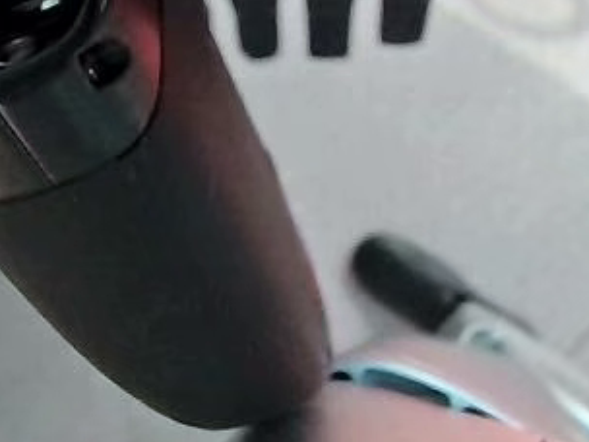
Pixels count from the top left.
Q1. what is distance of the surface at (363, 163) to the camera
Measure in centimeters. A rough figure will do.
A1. 60 cm.

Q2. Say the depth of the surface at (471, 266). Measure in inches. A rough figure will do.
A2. 24 in.

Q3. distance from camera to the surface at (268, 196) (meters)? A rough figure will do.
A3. 0.08 m.

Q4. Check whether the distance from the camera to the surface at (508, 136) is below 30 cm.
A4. No.

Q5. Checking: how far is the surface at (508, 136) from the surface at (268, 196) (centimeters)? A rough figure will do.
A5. 56 cm.

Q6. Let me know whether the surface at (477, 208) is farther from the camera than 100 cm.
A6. No.

